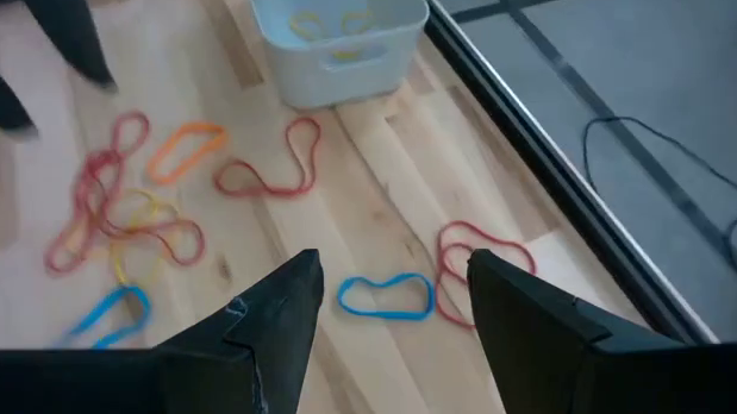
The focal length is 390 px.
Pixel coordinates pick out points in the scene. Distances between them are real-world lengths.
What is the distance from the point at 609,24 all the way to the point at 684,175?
82.2 centimetres

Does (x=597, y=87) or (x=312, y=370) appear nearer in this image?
(x=312, y=370)

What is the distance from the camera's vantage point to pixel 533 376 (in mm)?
75

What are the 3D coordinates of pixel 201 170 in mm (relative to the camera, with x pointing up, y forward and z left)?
(31, 326, 142)

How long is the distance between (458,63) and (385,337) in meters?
0.279

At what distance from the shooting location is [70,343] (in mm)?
260

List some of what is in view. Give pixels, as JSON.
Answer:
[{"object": "blue band", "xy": [385, 296]}]

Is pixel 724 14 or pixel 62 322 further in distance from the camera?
pixel 724 14

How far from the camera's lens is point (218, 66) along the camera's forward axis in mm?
379

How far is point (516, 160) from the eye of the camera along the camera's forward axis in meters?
0.359

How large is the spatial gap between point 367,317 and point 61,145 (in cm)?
29.8

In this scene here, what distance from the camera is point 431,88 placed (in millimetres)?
389

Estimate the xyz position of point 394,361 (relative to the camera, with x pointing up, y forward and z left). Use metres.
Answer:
(-0.108, 0.274, -0.018)

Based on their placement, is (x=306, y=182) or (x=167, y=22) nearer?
(x=306, y=182)

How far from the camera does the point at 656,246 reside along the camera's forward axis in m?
1.290

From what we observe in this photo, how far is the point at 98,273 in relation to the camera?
282 mm

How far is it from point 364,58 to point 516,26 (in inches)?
66.95

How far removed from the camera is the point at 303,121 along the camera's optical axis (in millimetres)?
357
